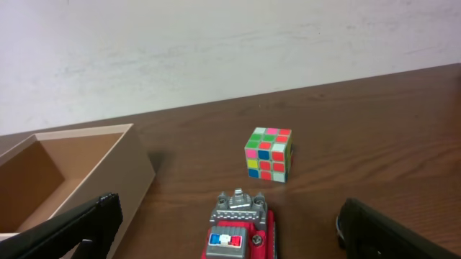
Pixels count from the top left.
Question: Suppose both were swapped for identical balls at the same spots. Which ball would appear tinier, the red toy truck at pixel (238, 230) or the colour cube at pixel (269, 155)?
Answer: The colour cube.

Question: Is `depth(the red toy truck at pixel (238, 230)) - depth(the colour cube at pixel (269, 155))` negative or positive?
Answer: Negative.

